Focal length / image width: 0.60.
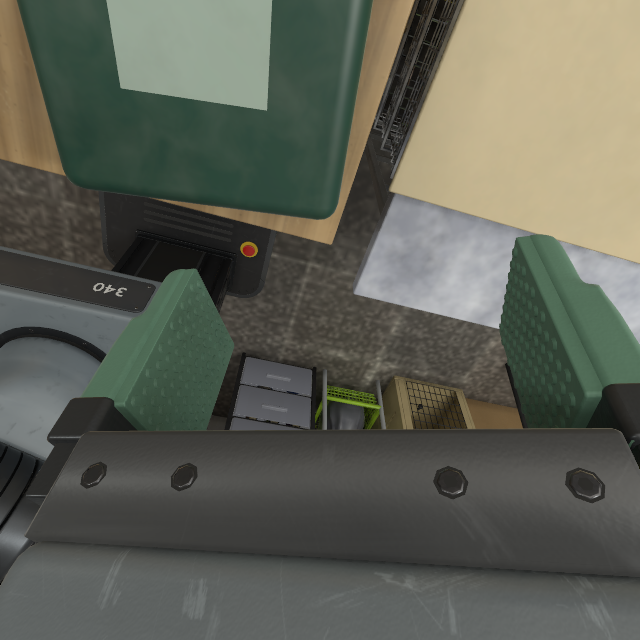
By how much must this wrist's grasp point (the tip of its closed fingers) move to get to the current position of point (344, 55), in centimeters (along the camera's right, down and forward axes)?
(0.9, -20.0, 17.9)

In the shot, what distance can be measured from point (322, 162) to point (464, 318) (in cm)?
35.6

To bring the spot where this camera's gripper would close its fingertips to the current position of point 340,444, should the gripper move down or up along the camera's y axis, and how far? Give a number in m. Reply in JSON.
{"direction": "down", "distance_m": 0.027}

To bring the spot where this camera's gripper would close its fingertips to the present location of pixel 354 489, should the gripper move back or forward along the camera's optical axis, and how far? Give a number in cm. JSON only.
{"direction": "back", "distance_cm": 7.1}

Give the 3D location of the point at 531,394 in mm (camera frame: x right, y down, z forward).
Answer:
(55, 19, 103)

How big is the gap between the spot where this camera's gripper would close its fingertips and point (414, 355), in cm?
162.3

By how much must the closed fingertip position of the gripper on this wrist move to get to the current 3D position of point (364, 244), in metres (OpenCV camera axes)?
(0.143, -0.253, 1.230)

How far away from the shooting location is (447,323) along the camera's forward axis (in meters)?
1.581

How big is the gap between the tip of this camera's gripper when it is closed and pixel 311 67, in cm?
26.8

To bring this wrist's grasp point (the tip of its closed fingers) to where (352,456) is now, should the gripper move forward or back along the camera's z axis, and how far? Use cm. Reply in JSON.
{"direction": "back", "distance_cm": 6.7}

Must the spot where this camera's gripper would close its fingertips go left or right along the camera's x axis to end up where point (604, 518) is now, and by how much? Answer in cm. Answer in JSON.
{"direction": "right", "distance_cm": 2.7}

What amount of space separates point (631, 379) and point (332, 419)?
165.8 cm

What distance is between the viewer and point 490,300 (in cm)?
58.3

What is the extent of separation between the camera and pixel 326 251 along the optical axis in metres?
1.380

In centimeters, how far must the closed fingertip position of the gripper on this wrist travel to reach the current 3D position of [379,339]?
153.1

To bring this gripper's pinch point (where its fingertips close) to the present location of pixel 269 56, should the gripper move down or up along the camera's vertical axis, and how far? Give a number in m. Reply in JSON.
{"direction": "up", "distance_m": 0.200}

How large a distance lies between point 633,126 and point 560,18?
5.74 inches

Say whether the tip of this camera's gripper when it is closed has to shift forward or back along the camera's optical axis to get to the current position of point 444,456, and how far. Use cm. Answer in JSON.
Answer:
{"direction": "back", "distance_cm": 7.0}

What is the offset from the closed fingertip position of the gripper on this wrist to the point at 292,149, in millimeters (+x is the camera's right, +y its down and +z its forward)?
(-35, -146, 224)

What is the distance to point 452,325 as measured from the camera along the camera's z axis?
158.7cm
